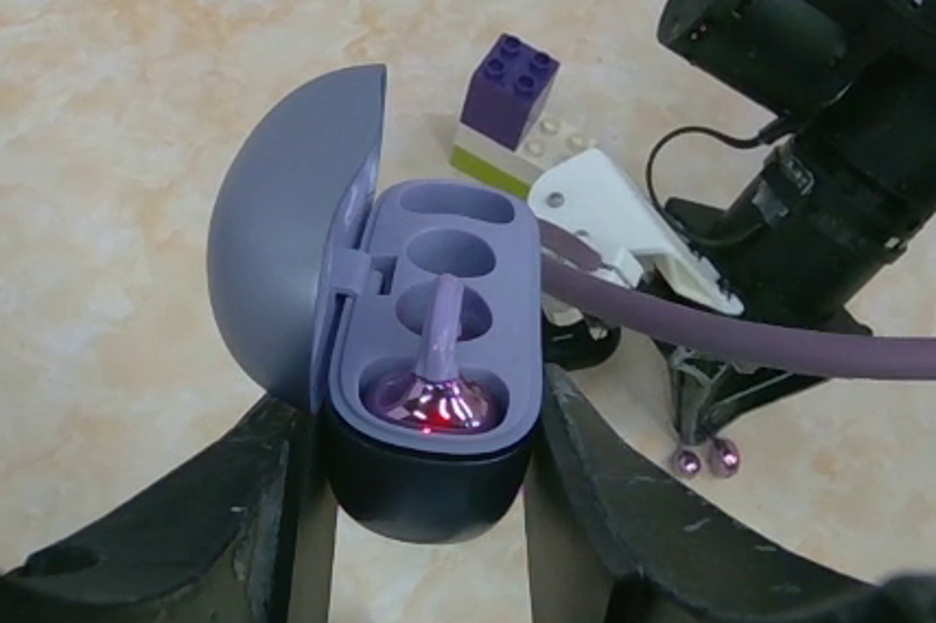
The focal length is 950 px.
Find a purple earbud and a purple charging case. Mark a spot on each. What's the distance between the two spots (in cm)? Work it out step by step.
Purple earbud: at (420, 396), depth: about 11.5 cm
Purple charging case: at (331, 259), depth: about 12.1 cm
Offset in the image plane: about 2.0 cm
Depth offset = 12.1 - 11.5 = 0.6 cm
Total distance = sqrt(offset in the image plane^2 + depth offset^2) = sqrt(2.0^2 + 0.6^2) = 2.1 cm
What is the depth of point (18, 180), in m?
0.474
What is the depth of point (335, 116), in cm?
13.0
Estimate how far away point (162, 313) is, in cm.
45.0
